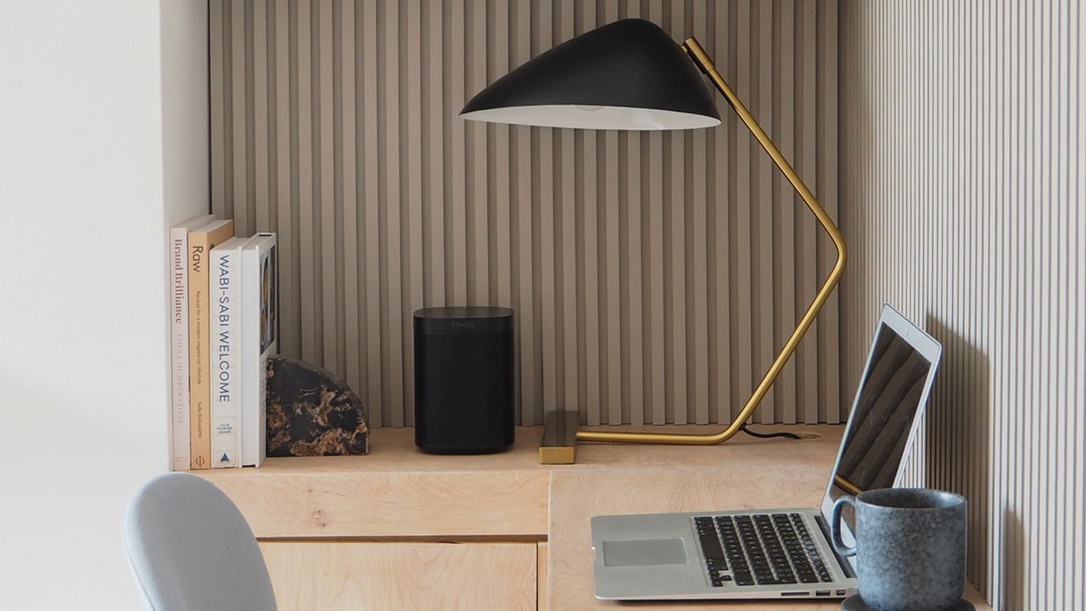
Q: Okay, the silver laptop near 778,530 versus the white book near 181,339: which one's closer to the camera?
A: the white book
B: the silver laptop
A: B
Q: Okay, the dark marble bookend near 312,412 versus the laptop keyboard near 759,550: which one's closer to the camera?
A: the dark marble bookend
B: the laptop keyboard
A: B
Q: Okay, the desk lamp near 636,100 versus the point at 425,263: which one's closer to the camera?
A: the point at 425,263
B: the desk lamp near 636,100
A: B
Q: Distance of the point at 467,158 from the lens?
A: 2.07 m
B: 6.40 m
C: 3.64 m
A: A
